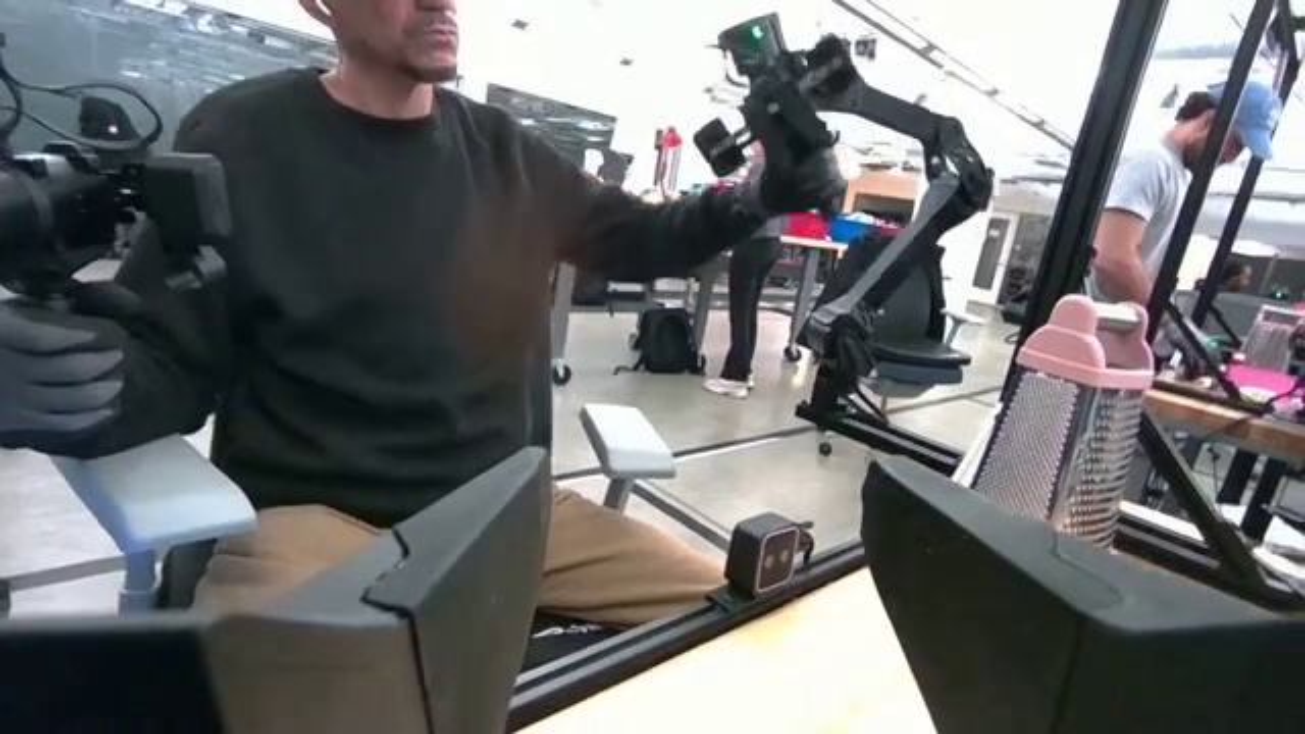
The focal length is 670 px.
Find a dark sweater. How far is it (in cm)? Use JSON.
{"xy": [359, 349], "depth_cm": 62.7}
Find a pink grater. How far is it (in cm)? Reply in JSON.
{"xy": [1057, 457], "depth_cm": 57.4}
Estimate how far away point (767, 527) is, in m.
0.472
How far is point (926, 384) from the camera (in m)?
3.287
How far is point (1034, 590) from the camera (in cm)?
6.5
